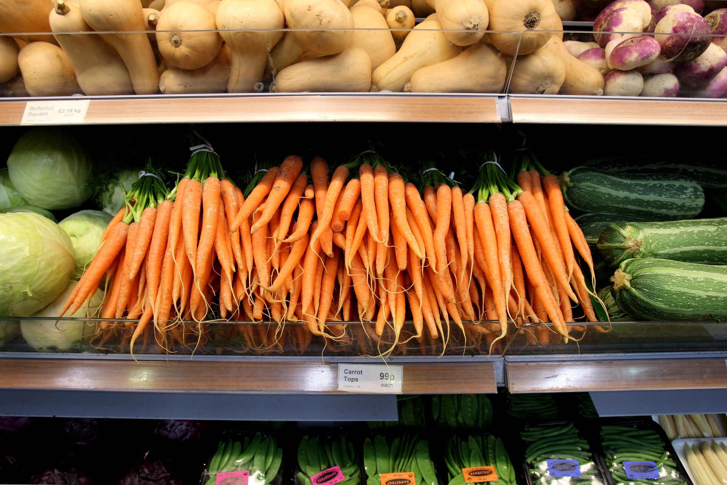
Input: Is the orange carrot @ (279, 189) at less than 50 cm from the camera? Return JSON.
Output: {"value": false}
Input: Is the striped zucchini @ (632, 194) at less than 30 cm from the camera? Return JSON.
Output: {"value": false}
Input: Is pixel (652, 157) at less than 190 cm from the camera? Return JSON.
Output: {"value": true}
Input: Is the carrot @ (532, 262) at less than 40 cm from the camera? Return JSON.
Output: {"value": false}
Input: Is the green cabbage @ (50, 169) at less than 190 cm from the camera? Return JSON.
Output: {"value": true}
Input: Is pixel (311, 26) at less than 30 cm from the camera? Return JSON.
Output: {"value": false}
Input: Is pixel (675, 296) less than 170 cm from the camera? Return JSON.
Output: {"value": true}
Input: Estimate how far from the lens pixel (621, 86) is. I need it in centimetres. Return JSON.
Output: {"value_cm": 68.3}
